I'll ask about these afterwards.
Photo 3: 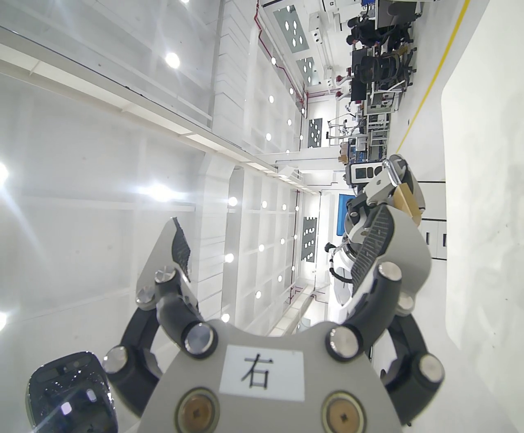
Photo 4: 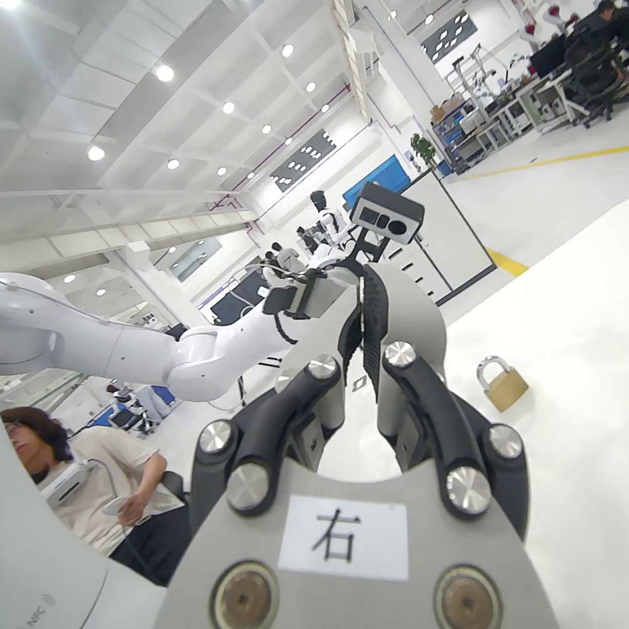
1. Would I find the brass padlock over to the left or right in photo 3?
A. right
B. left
A
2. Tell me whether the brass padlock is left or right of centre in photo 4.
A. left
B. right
B
